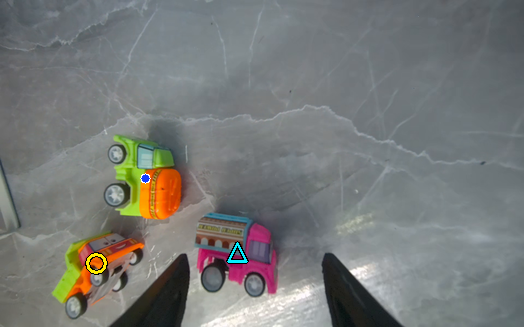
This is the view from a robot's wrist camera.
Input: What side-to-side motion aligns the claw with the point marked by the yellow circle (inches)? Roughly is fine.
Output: Just about 4 inches to the left.
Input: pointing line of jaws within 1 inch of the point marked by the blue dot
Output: no
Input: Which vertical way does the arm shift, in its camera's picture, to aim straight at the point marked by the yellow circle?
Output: Down from the camera's view.
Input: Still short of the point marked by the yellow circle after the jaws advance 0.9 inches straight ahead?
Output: no
